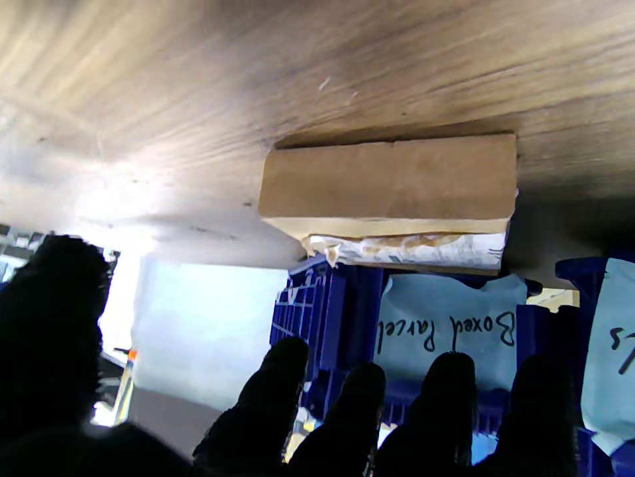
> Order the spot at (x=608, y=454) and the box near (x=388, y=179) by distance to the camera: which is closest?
box near (x=388, y=179)
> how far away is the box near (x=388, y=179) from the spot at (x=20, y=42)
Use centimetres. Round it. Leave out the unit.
13
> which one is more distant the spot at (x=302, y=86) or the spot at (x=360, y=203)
spot at (x=360, y=203)
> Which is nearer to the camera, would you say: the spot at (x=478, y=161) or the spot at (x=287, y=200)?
spot at (x=478, y=161)
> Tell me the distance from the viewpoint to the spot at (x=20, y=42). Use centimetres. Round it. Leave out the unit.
12
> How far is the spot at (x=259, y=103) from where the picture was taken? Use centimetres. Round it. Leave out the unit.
13
